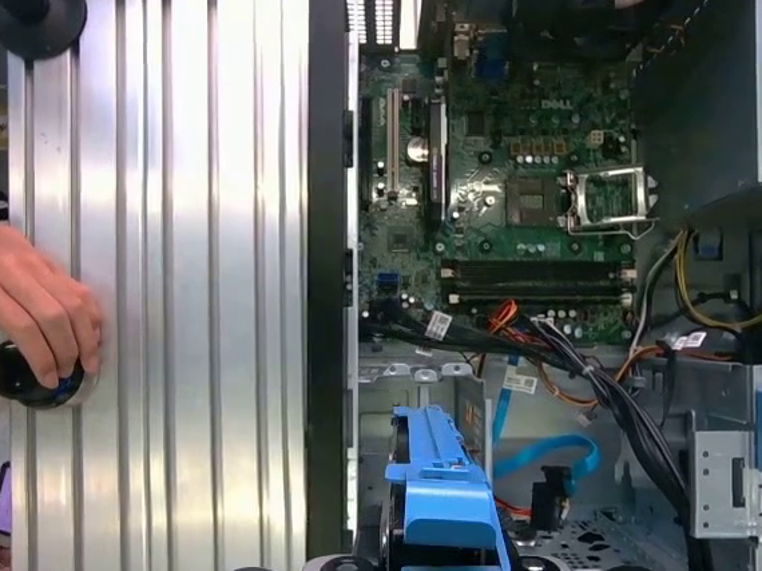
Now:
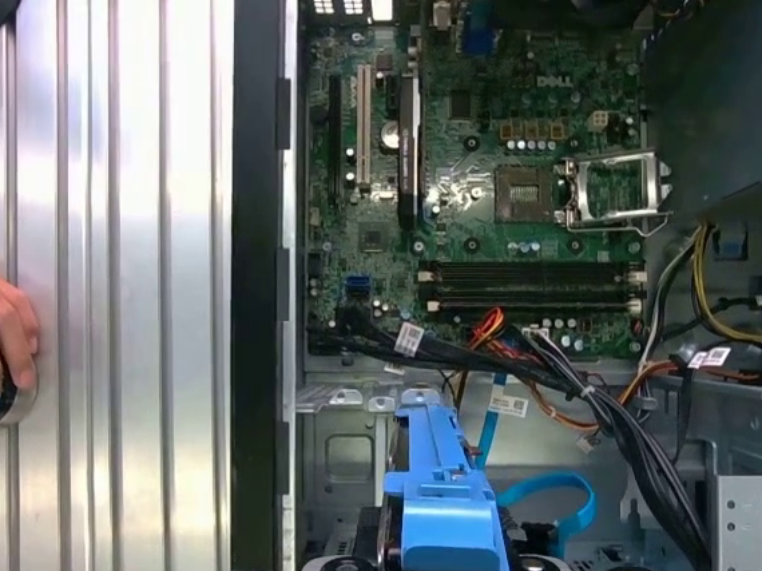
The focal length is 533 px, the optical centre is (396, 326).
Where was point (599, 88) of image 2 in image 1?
[595, 111]
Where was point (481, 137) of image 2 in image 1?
[494, 152]
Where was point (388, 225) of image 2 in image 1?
[413, 228]
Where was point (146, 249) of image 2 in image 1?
[197, 248]
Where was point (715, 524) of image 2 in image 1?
[693, 472]
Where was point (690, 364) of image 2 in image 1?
[673, 347]
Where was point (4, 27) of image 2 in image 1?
[69, 51]
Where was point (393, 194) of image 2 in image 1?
[418, 201]
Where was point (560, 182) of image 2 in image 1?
[562, 191]
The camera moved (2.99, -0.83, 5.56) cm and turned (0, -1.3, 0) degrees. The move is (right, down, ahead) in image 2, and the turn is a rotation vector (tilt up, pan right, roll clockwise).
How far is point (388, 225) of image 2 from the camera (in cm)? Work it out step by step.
In image 1: (413, 228)
Lens distortion: small
Corrected for the turn = (413, 228) rotated by (0, 1.3, 0) degrees = (425, 228)
Shift in x = 425 − 388 = 37 px
Pixels from centre = 425 − 396 = 29 px
Depth = (focal length × move right − pixels from centre × move ahead) ÷ shift = (533 × 2.99 − 29 × 5.56) ÷ 37 = (1593.67 − 161.24) ÷ 37 = 1432.43 ÷ 37 = 38.7 cm
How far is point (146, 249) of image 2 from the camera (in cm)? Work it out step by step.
In image 1: (197, 248)
Lens distortion: small
Corrected for the turn = (197, 248) rotated by (0, 1.3, 0) degrees = (211, 249)
Shift in x = 211 − 146 = 65 px
Pixels from centre = 211 − 396 = -185 px
Depth = (focal length × move right − pixels from centre × move ahead) ÷ shift = (533 × 2.99 − (-185) × 5.56) ÷ 65 = (1593.67 − (-1028.6)) ÷ 65 = 2622.27 ÷ 65 = 40.3 cm
